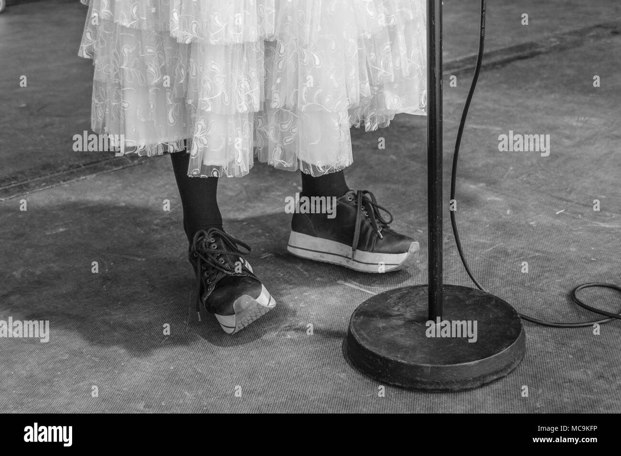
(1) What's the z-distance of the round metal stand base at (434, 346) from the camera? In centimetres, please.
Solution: 172.0 cm
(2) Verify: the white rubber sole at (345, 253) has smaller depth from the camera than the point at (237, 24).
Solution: no
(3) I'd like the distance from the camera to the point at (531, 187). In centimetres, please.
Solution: 237.0 cm
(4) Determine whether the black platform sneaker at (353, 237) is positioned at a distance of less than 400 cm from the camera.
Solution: yes
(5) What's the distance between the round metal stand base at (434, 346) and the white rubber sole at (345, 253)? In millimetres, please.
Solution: 366 mm
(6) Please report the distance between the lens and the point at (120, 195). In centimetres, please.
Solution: 244.9 cm
